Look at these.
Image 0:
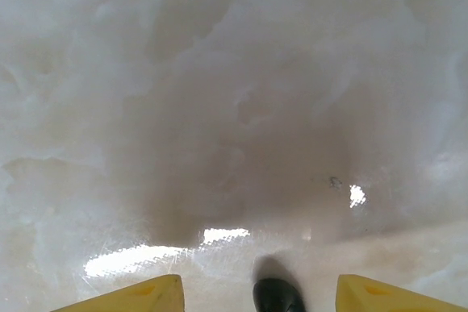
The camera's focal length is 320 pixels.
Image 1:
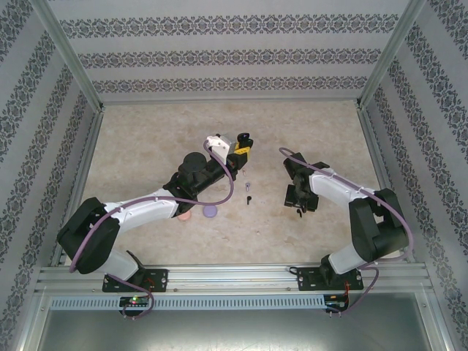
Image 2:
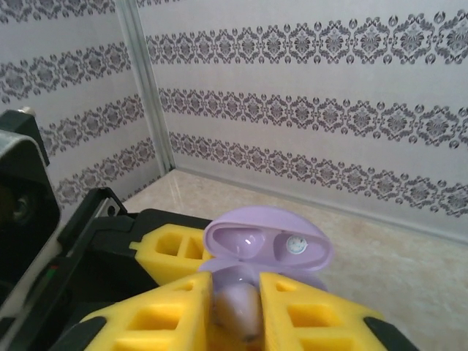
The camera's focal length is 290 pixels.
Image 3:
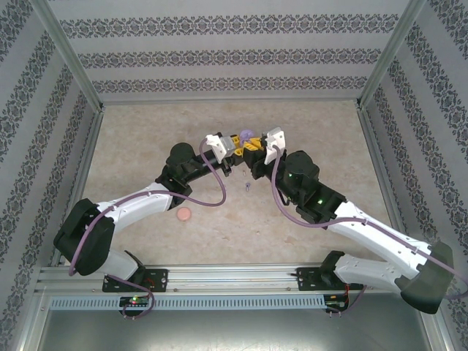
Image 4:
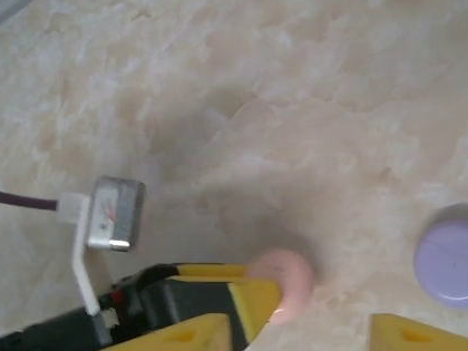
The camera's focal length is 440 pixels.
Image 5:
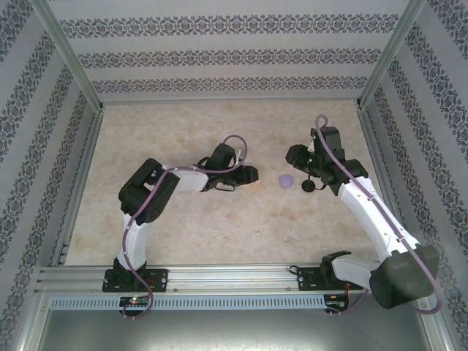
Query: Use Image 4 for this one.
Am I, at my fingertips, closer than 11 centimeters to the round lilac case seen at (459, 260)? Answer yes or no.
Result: No
